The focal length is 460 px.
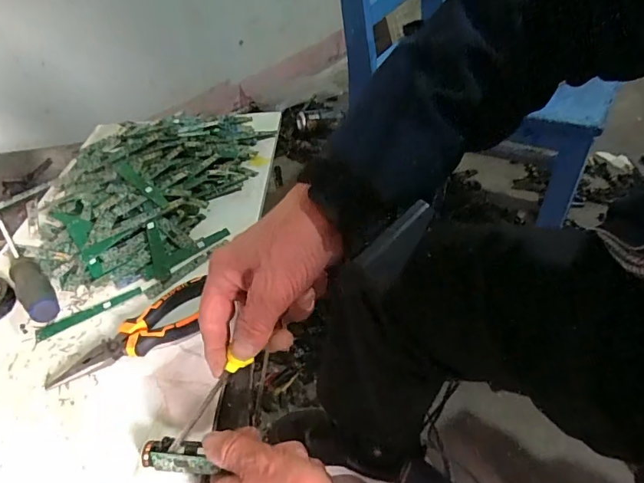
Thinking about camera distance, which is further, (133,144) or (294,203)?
(133,144)

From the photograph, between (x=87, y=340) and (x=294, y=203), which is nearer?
(x=294, y=203)

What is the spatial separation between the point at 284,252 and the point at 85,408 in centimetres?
22.7

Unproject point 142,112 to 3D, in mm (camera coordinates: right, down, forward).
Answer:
(-503, -362, 1277)

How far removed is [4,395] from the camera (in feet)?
1.247

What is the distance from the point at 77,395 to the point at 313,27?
1.130 metres

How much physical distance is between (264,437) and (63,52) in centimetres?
95.4

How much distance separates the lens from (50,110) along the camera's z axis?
3.705ft

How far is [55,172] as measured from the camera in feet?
2.083

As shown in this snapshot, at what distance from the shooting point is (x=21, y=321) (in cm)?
43.2

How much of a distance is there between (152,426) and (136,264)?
0.587ft

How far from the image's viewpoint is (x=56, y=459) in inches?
13.33

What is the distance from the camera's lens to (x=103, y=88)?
1.161 m

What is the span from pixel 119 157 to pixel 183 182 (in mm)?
91

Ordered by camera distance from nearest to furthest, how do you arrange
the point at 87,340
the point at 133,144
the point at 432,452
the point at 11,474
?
the point at 11,474 → the point at 87,340 → the point at 133,144 → the point at 432,452

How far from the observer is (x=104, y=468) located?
331 mm

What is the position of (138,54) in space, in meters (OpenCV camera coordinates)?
(-0.459, -0.467, 1.136)

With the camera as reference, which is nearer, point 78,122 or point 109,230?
point 109,230

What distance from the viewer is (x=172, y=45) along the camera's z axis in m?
1.161

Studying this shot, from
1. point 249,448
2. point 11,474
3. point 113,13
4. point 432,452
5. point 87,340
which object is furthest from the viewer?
point 113,13

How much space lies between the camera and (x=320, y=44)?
4.223 ft

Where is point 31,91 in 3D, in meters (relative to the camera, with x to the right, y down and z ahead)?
(-0.687, -0.353, 1.072)

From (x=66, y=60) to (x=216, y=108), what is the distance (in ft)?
1.221
